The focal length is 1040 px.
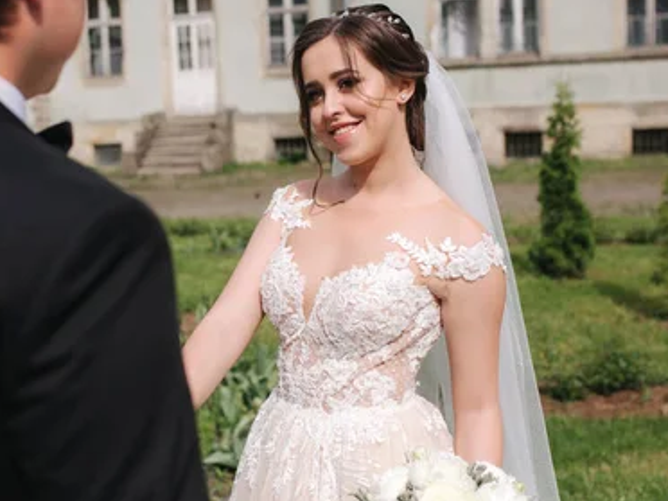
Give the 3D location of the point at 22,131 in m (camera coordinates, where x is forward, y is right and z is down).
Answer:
(1.19, -0.36, -0.14)

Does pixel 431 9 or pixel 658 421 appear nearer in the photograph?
pixel 658 421

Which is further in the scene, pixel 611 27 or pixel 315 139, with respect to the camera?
pixel 611 27

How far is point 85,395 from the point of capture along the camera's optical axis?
1.08m

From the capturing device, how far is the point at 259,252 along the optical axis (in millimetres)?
2905

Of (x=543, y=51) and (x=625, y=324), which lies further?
(x=543, y=51)

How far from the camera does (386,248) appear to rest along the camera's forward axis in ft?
8.72

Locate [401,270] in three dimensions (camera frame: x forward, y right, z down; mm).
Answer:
(2613, 168, 49)

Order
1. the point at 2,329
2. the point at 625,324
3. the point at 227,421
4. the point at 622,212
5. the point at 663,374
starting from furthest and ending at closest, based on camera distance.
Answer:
the point at 622,212
the point at 625,324
the point at 663,374
the point at 227,421
the point at 2,329

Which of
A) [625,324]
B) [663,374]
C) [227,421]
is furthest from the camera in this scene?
[625,324]

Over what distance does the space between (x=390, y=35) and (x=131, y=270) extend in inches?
67.1

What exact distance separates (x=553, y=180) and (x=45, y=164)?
909 cm

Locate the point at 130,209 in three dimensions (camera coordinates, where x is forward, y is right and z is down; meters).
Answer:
(1.13, -0.22, -0.05)

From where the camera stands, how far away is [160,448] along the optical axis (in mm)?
1150

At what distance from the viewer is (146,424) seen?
3.71ft

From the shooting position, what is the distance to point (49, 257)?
1067mm

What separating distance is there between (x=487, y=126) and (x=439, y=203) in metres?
17.1

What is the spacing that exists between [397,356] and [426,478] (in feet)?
1.78

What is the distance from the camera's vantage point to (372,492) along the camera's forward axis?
2.28 metres

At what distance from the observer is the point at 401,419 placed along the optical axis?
107 inches

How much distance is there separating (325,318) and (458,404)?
0.40 meters

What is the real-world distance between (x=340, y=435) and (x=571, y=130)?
28.4ft

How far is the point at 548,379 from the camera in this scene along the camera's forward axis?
686 cm
